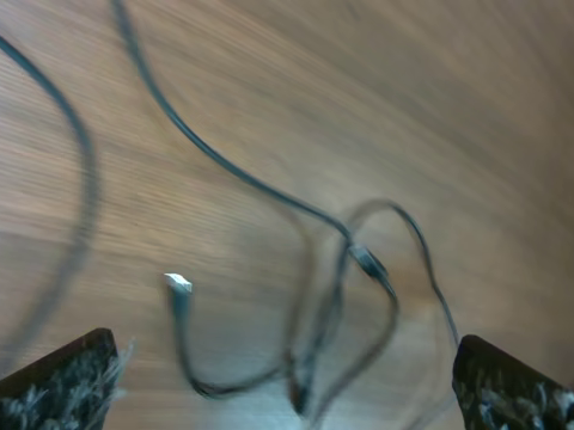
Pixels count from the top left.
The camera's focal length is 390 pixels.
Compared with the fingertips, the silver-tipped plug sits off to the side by 6.7 cm left.
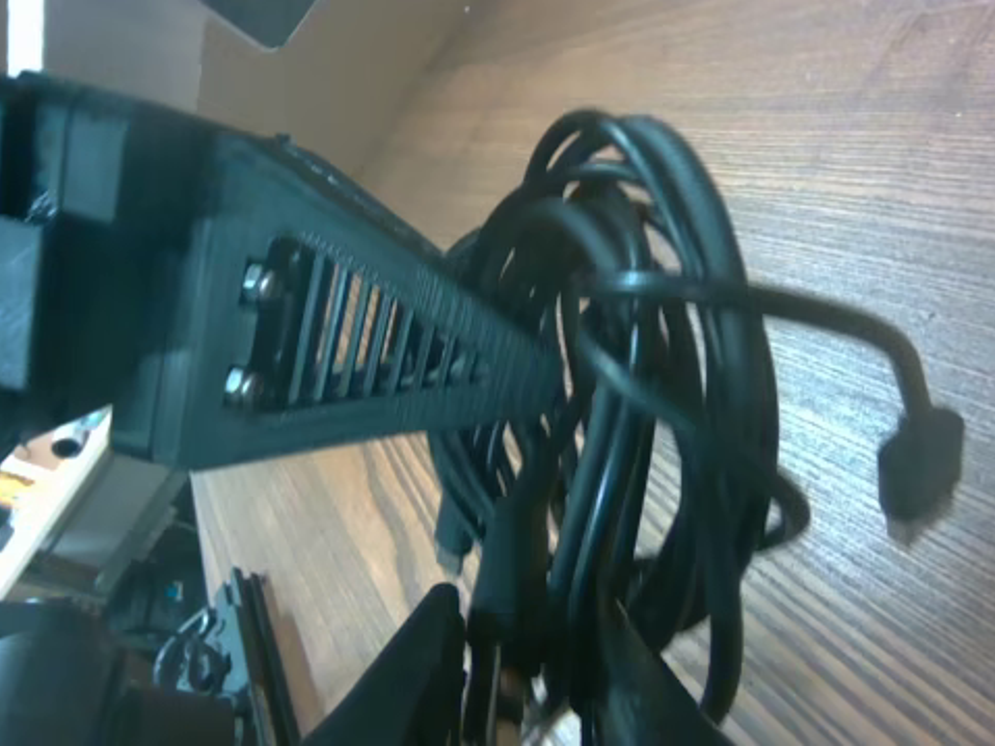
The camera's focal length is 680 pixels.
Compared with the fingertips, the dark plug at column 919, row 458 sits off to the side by 12.0 cm right.
